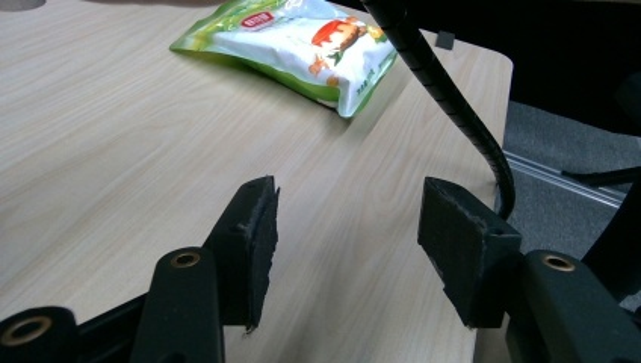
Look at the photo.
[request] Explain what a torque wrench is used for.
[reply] A torque wrench is used to tighten a bolt or nut to a specific torque.
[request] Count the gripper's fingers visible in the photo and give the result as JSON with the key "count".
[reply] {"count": 2}
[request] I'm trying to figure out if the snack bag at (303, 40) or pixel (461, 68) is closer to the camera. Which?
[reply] snack bag at (303, 40)
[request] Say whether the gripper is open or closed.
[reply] It is open.
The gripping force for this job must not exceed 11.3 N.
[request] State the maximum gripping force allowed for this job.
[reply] 11.3 N
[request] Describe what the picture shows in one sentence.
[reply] A black two-fingered gripper is over a light wood-grain table with a green and white packet lying on it and a black cable running down on the right.
